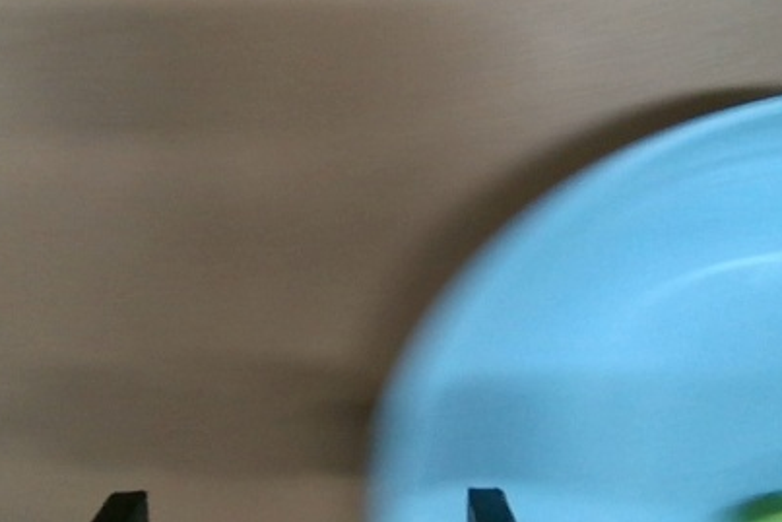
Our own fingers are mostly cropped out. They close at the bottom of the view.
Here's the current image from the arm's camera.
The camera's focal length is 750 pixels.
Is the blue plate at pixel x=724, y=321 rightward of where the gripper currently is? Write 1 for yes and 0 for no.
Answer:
1
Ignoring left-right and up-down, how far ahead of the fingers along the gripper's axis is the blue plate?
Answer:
1.8cm forward.
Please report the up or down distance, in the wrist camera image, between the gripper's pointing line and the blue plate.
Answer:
4.0cm up.
